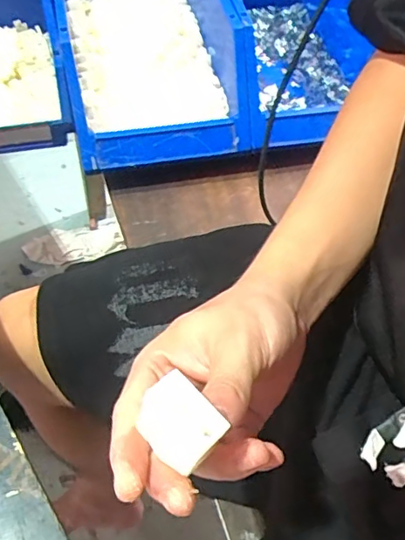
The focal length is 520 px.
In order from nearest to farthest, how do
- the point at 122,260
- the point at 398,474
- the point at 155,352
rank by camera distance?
the point at 155,352 < the point at 398,474 < the point at 122,260

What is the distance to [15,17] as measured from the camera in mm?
698

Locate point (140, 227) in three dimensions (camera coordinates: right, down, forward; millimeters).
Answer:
(-71, -49, 603)

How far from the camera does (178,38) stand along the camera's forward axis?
0.71 m

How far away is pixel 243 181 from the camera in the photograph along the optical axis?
2.135ft

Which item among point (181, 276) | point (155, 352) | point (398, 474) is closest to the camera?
point (155, 352)

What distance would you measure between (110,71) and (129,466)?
599 millimetres

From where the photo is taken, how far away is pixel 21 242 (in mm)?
1285

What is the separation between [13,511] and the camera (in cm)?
32.0

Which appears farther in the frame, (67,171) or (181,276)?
(67,171)

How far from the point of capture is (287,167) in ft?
2.19

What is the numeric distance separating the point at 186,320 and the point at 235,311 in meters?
0.03

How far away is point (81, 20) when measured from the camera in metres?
0.73

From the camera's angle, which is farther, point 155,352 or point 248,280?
point 248,280

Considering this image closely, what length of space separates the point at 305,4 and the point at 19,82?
468 millimetres

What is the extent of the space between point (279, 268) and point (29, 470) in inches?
8.14

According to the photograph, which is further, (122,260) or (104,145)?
(104,145)

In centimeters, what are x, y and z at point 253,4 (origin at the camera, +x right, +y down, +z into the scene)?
(8.1, -41.9, 82.9)

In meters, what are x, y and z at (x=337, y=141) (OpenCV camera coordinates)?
(0.095, -0.091, 0.369)

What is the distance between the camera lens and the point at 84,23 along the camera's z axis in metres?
0.73

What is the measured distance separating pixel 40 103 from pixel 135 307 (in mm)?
392

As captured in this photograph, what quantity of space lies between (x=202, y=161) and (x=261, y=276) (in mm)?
358

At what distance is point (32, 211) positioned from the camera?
1326mm
